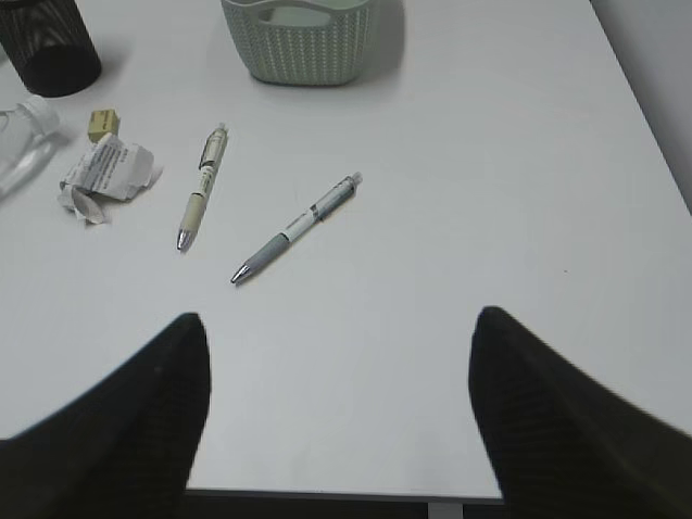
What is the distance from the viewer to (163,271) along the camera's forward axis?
400 millimetres

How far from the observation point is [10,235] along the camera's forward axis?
16.67 inches

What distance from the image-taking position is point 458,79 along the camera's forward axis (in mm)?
529

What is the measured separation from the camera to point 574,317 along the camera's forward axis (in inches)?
14.66

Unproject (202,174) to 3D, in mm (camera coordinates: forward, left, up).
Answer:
(449, 121, 72)

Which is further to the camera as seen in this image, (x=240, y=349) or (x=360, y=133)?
(x=360, y=133)

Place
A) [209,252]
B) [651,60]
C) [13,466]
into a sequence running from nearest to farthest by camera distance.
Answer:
[13,466], [209,252], [651,60]

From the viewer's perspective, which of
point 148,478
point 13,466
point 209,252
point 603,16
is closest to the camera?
point 13,466

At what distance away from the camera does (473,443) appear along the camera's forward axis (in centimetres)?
32.4

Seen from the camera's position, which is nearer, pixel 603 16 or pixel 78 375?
pixel 78 375

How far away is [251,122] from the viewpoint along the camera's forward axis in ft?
1.63

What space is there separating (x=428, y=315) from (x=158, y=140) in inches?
11.57

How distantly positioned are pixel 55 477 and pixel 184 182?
41.2cm

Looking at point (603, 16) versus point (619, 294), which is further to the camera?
point (603, 16)

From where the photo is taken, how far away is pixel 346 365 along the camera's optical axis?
35.4 cm

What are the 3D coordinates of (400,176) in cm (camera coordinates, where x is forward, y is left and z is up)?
(45.3, -4.6, 7.1)

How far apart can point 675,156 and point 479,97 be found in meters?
0.18

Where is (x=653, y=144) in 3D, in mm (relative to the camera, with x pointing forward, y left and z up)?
(470, -271, 101)

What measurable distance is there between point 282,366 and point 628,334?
23.3 centimetres

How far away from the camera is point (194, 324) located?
0.364 feet

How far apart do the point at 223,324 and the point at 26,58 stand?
1.109ft

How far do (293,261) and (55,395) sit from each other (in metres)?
0.18

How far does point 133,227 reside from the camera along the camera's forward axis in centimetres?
42.5
